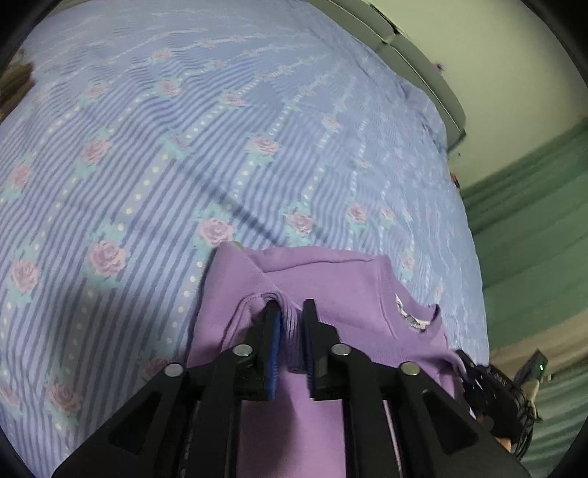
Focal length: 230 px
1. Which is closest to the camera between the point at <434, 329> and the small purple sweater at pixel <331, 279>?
the small purple sweater at pixel <331, 279>
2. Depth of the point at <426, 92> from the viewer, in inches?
41.2 in
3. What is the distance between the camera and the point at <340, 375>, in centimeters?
6.7 cm
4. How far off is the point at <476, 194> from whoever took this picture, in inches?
60.2 in
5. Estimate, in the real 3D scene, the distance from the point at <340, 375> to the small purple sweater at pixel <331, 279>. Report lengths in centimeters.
9.0 cm
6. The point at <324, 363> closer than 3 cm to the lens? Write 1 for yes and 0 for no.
0
